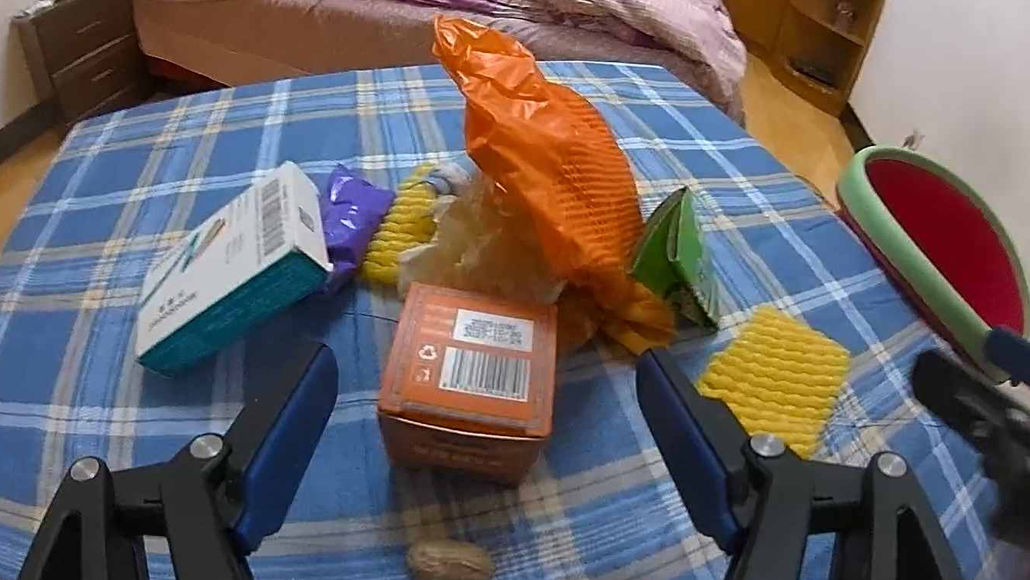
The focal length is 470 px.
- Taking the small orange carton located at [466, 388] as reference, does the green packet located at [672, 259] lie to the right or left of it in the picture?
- right
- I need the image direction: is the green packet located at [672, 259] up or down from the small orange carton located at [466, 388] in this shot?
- up
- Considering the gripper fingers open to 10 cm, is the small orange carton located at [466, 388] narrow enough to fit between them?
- yes
